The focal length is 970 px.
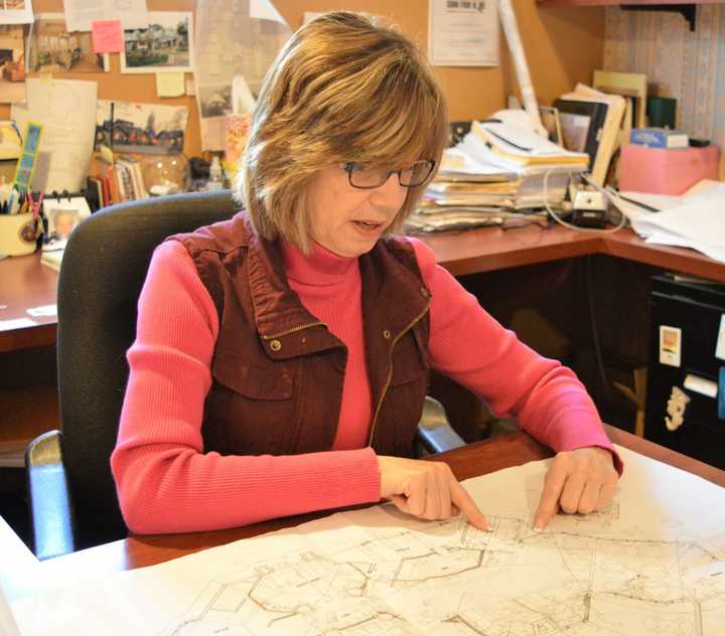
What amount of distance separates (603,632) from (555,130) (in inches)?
78.2

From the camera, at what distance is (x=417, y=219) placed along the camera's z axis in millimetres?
2201

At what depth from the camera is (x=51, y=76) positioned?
6.71ft

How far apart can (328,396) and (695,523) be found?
1.43 ft

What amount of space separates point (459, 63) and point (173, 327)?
69.1 inches

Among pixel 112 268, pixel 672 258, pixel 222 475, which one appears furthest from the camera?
pixel 672 258

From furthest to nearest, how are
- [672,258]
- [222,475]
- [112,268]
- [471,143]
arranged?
1. [471,143]
2. [672,258]
3. [112,268]
4. [222,475]

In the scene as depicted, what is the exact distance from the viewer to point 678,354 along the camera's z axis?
2043mm

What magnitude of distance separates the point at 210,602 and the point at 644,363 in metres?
2.13

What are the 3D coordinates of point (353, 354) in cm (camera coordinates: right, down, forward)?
(-1, 5, 121)

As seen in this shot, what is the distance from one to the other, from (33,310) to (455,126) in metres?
1.35

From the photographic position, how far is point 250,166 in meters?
1.19

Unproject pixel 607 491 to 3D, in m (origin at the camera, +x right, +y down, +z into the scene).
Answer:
(0.26, 0.19, 1.05)

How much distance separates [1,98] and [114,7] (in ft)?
1.00

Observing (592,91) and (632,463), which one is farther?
(592,91)

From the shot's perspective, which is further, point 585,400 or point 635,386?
point 635,386

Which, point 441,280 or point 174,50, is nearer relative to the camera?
point 441,280

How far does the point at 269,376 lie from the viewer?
3.74 feet

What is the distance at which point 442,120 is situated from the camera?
3.86 feet

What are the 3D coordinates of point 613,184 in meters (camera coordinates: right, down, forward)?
(0.66, -0.35, 2.57)

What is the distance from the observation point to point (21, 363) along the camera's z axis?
2.08 metres

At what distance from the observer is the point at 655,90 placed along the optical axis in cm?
268

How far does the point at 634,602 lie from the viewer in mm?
852
